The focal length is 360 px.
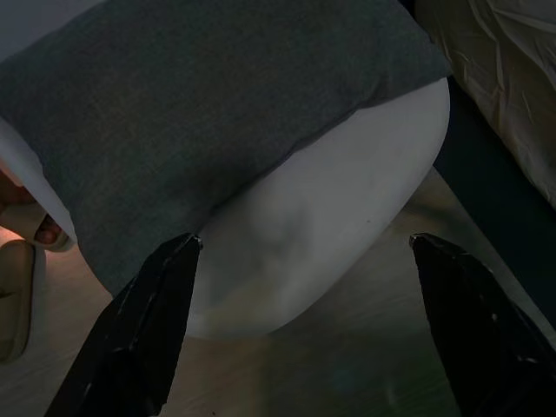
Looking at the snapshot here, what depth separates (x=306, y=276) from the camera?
0.372 meters

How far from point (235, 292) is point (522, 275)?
0.627m

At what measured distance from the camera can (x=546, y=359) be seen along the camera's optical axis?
6.2 cm

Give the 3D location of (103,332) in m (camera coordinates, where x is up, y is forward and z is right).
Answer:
(-0.025, 0.068, -0.035)

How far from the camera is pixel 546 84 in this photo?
0.448 meters

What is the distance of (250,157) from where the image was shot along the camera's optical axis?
323mm

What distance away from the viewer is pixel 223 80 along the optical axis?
0.973 feet

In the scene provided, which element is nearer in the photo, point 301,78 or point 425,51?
point 301,78

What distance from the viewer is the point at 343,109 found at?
0.343m

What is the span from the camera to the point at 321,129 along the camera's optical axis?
347mm

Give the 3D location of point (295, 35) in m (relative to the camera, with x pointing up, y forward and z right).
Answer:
(0.151, 0.308, 0.014)

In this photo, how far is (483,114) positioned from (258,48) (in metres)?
0.439

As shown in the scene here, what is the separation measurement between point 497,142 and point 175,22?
1.729 ft

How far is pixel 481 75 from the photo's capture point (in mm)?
536

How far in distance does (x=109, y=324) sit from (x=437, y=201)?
0.826 meters

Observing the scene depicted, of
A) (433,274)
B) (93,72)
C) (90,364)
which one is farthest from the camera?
(93,72)

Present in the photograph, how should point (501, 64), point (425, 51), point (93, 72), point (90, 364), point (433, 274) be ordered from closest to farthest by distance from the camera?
point (90, 364)
point (433, 274)
point (93, 72)
point (425, 51)
point (501, 64)

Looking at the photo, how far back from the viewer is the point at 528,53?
452mm

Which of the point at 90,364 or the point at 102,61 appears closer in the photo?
the point at 90,364

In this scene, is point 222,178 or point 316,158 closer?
point 222,178

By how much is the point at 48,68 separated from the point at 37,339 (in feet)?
2.481

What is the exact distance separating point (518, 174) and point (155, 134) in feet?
1.842

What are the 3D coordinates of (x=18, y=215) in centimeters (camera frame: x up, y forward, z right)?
(-2.4, 82.5, -62.2)
